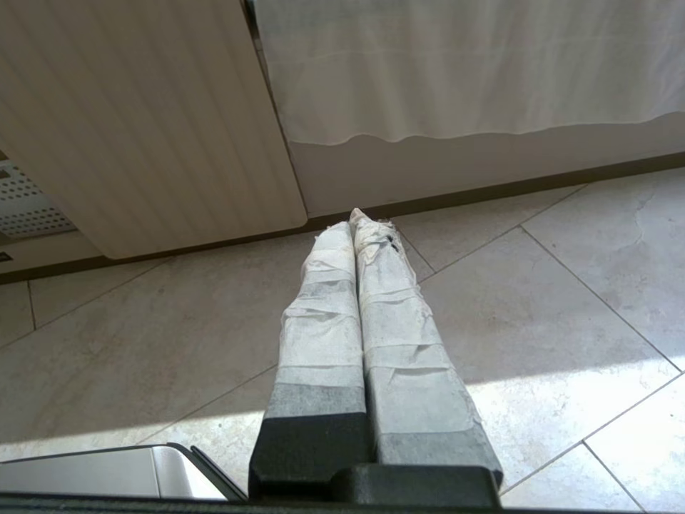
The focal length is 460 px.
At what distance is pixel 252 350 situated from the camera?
0.803 metres

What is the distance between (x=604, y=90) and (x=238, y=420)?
766mm

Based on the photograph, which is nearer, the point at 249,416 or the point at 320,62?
the point at 320,62

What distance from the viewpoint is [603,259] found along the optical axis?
818 millimetres

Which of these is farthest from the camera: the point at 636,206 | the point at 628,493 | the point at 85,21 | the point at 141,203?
the point at 636,206

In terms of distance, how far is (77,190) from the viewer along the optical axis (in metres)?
0.745

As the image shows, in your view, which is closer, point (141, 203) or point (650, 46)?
point (650, 46)

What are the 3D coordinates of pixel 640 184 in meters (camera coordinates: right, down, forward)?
(0.566, -0.138, 0.899)

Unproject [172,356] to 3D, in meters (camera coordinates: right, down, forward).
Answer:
(-0.310, 0.181, 0.817)

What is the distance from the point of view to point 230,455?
701mm

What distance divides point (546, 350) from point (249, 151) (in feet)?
1.853

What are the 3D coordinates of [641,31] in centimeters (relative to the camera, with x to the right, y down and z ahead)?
(40.7, -30.7, 64.3)

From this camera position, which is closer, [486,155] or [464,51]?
[464,51]

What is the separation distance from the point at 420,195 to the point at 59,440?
0.776m

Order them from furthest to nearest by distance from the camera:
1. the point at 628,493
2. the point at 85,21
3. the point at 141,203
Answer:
the point at 141,203 → the point at 628,493 → the point at 85,21

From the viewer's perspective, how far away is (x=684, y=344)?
72.1 centimetres

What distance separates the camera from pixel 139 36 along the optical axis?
546mm

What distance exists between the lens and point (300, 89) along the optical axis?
2.115 feet

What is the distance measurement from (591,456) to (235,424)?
1.715 ft

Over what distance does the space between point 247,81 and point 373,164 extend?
0.265 metres

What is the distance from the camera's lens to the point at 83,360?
0.842 metres

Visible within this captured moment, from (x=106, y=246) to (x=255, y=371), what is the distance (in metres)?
0.390

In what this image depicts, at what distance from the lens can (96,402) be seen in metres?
0.788
